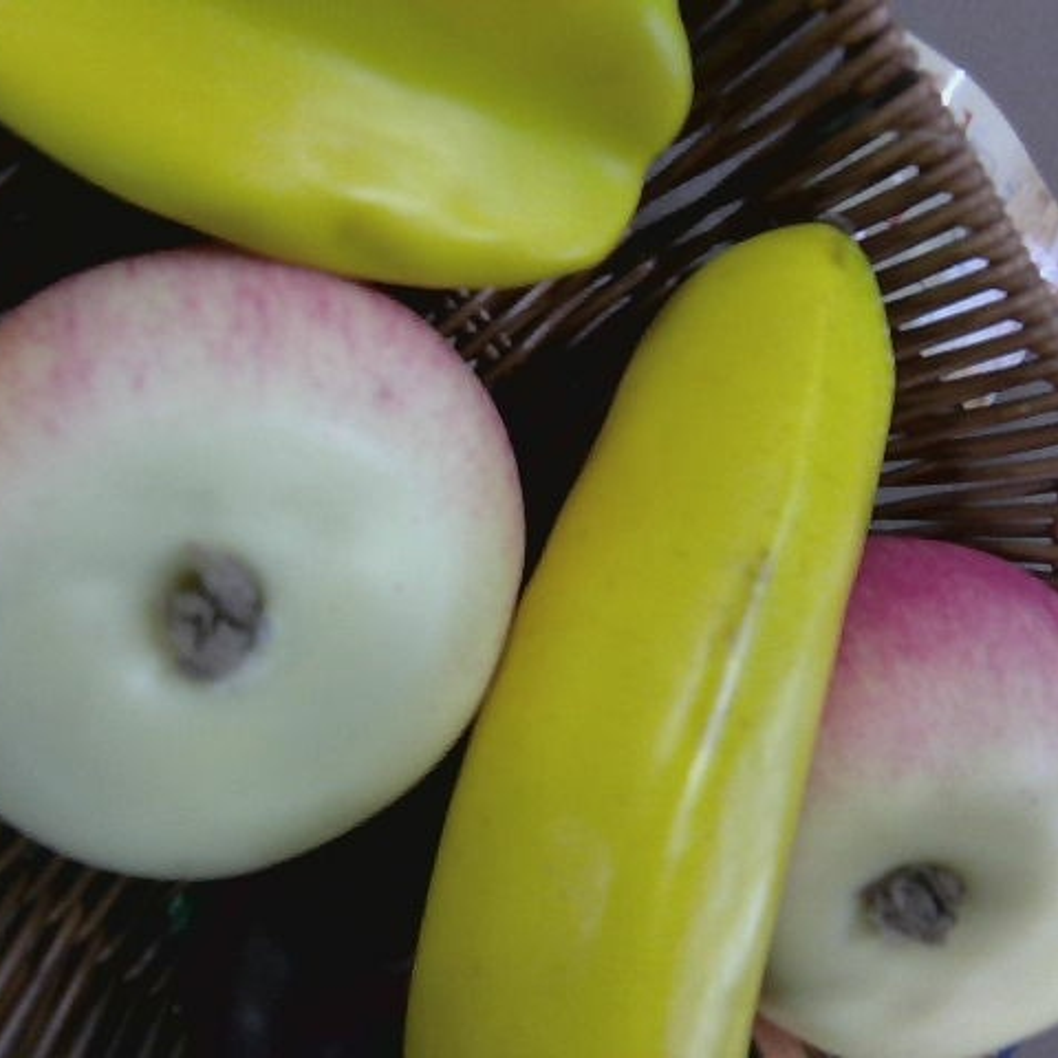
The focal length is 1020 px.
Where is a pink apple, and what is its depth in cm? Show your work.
Location: (203, 530)
Edge pixels: (118, 868), (277, 265)
Apparent size = sqrt((277 - 118)^2 + (868 - 265)^2) = 624 px
Actual size ≈ 7.2 cm
Distance = focal length * actual size / apparent size = 1020 * 7.2 / 624 = 11.8 cm
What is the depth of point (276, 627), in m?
0.112
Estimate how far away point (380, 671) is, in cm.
11.7
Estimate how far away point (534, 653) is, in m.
0.127
